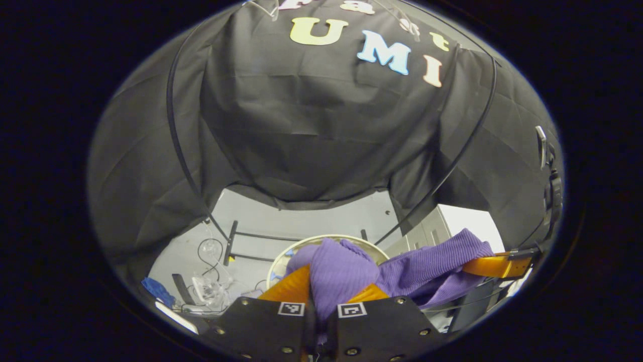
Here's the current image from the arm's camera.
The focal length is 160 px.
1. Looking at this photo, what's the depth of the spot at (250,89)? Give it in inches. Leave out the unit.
23.4
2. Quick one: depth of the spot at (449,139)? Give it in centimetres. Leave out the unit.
87.2
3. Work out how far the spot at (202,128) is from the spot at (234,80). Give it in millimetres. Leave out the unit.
351
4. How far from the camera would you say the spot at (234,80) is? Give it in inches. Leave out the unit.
21.4
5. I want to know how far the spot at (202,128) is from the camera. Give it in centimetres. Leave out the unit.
65.6
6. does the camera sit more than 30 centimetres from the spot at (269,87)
Yes.
